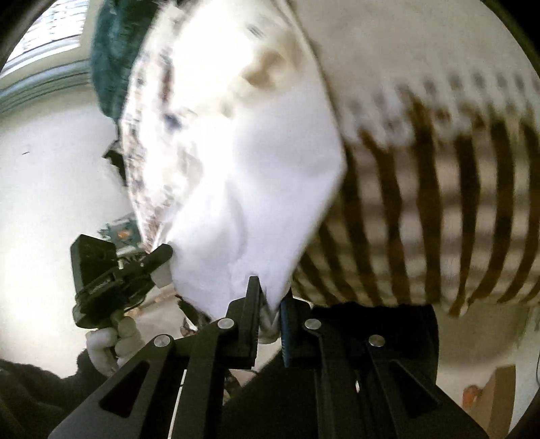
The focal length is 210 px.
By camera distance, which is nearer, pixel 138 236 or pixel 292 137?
pixel 292 137

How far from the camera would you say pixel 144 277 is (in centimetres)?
18.9

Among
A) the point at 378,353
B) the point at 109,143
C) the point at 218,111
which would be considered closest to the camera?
the point at 378,353

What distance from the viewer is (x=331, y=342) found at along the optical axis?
0.216 ft

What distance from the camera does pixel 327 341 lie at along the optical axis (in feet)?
0.22

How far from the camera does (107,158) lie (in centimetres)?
139.3

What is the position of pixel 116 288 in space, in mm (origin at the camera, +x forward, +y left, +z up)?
(175, 170, -71)

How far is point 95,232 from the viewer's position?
4.720ft

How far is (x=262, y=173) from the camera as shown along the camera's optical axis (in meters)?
0.14

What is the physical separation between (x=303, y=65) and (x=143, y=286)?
0.26 metres

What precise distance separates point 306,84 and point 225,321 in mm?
145

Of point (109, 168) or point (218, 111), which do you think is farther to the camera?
point (109, 168)

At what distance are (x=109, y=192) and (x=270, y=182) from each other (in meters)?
2.08

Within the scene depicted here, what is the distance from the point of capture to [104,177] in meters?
1.45

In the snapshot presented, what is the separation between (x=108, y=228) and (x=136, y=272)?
1.89 m

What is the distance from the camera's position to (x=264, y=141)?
0.13 metres

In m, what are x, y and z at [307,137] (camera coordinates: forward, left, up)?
(0.119, -0.022, 0.054)

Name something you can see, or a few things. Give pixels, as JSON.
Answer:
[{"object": "dark teal cloth", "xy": [111, 68]}, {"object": "blanket", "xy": [438, 209]}]
